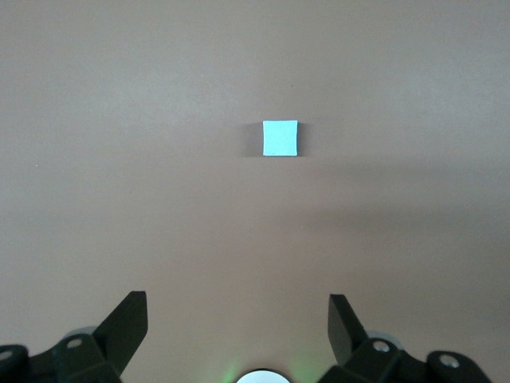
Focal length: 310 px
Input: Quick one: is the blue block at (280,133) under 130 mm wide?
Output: yes
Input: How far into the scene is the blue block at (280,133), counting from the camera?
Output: about 535 mm
